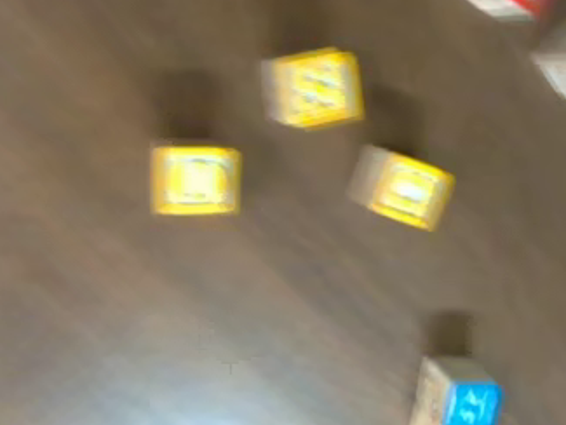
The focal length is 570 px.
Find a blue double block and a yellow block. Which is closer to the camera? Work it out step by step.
Blue double block: pixel (472, 406), depth ≈ 31.4 cm
Yellow block: pixel (197, 171), depth ≈ 25.2 cm
Depths: 25.2 < 31.4
Answer: yellow block
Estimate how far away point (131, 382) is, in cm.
30.1
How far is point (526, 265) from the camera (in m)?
0.339
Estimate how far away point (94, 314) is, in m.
0.289
